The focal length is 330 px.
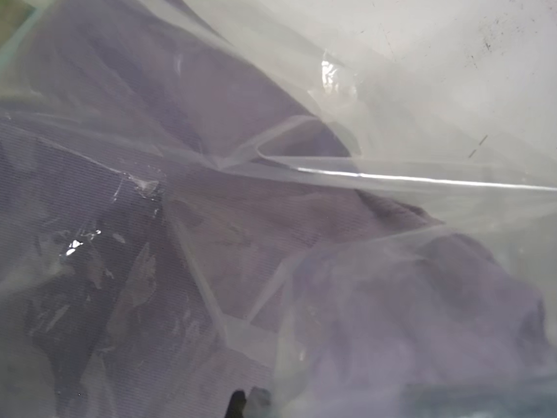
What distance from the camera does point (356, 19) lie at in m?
0.290

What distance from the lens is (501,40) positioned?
1.014 feet

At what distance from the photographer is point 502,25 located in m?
0.311

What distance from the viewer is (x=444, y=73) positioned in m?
0.296

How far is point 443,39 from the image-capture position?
300 mm

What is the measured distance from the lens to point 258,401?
89 mm

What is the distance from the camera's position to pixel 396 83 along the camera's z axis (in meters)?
0.288

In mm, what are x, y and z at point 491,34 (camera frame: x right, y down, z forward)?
(185, -142, 308)

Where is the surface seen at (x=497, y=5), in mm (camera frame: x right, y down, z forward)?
(193, -168, 313)

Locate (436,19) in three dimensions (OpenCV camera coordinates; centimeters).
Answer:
(13.5, -15.3, 30.2)

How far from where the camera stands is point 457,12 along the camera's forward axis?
1.004ft

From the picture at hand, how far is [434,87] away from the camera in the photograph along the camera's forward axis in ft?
0.961
